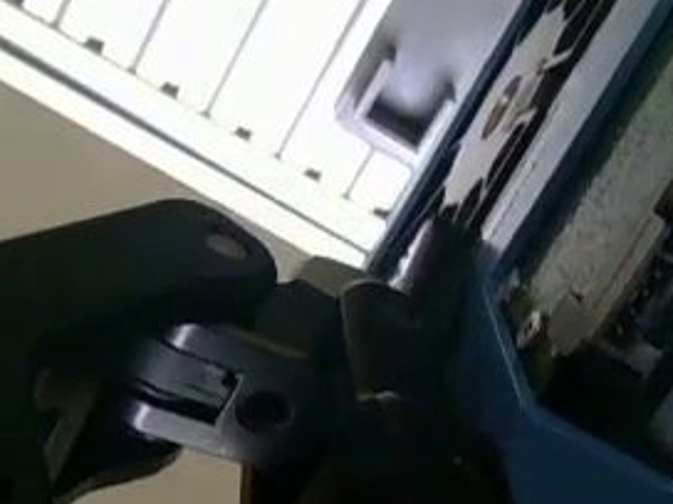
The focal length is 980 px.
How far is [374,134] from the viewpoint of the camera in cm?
50.0

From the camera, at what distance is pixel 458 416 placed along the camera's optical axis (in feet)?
0.337

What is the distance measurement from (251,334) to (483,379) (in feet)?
0.097

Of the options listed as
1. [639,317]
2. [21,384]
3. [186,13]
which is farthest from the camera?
[186,13]

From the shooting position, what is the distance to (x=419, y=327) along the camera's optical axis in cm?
12.4

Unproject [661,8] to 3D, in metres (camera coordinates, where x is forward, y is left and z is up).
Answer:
(0.133, -0.044, 0.033)

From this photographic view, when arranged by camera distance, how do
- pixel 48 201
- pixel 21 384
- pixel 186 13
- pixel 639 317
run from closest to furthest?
1. pixel 21 384
2. pixel 639 317
3. pixel 186 13
4. pixel 48 201

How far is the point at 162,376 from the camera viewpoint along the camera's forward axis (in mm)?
107

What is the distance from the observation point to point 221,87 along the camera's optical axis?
0.511m

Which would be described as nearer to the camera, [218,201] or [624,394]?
[624,394]

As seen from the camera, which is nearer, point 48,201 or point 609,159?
point 609,159

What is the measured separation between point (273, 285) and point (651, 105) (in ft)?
0.179

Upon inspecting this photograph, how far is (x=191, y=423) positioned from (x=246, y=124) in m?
0.417

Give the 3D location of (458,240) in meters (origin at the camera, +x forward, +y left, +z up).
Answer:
(0.156, -0.020, 0.002)

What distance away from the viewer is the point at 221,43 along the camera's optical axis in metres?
0.503

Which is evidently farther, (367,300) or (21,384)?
(367,300)

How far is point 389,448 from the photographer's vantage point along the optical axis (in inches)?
3.58

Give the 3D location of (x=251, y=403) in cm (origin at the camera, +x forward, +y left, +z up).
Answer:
(11.1, 0.9, -1.7)

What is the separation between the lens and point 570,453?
4.14 inches

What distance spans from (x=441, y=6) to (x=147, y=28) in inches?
5.68

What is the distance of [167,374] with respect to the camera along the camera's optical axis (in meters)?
0.107
